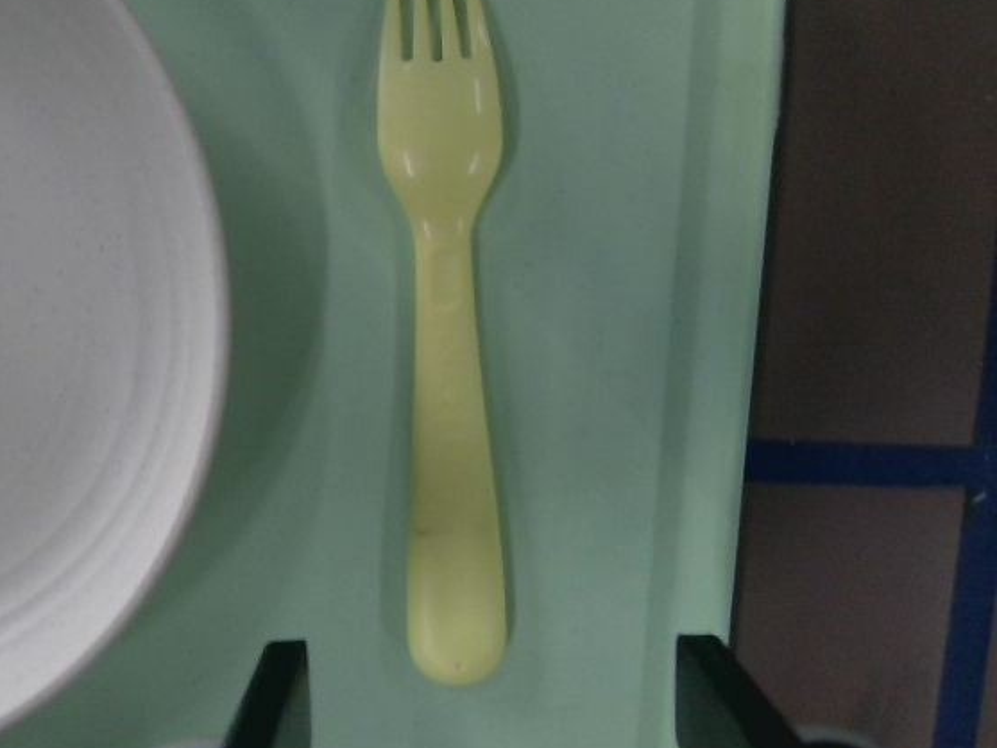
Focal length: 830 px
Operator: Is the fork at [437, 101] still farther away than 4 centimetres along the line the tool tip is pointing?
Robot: no
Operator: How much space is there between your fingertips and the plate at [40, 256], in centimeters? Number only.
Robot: 12
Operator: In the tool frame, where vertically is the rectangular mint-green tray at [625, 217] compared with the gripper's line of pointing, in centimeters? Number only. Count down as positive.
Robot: -9
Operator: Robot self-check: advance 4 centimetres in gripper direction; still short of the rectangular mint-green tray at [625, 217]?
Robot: no
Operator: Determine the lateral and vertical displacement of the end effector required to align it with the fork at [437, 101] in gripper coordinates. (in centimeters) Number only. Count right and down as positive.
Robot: (-1, -11)
